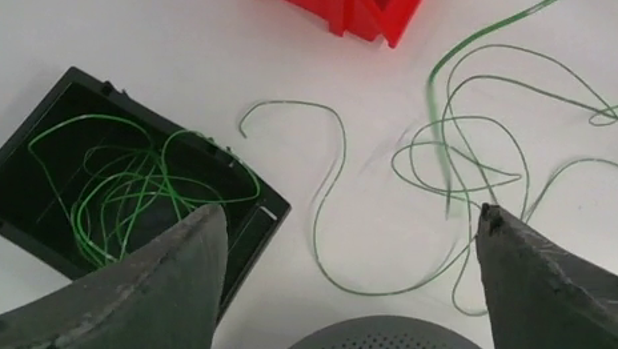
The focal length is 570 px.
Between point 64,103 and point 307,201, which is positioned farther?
point 307,201

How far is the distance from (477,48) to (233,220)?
10.39 inches

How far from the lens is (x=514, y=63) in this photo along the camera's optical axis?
1.635ft

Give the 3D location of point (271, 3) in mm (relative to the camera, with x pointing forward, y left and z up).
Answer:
(530, 35, 159)

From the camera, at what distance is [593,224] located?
44.6 cm

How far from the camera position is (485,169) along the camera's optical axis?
0.466 m

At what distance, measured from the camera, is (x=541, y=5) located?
51.1 cm

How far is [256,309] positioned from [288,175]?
0.356 ft

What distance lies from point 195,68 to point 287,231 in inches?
6.66

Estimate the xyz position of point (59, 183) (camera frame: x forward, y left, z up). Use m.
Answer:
(0.459, 0.192, -0.006)

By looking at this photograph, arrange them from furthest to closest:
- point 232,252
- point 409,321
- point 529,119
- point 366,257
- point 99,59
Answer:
point 99,59 > point 529,119 > point 366,257 > point 232,252 > point 409,321

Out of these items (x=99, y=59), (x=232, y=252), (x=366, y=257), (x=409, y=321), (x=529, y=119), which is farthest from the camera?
(x=99, y=59)

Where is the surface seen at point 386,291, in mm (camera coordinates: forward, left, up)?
(436, -60, -88)

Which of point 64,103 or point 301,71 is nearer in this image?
point 64,103

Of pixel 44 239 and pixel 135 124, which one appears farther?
pixel 44 239

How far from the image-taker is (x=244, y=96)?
19.58 inches

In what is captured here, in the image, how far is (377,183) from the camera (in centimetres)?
46.6

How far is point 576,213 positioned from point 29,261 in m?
0.430

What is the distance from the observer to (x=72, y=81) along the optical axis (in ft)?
1.361

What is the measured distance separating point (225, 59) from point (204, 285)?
414 mm

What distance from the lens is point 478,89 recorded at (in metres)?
0.491

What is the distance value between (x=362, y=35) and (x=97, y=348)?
0.463 metres

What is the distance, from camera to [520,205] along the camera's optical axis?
45.4cm
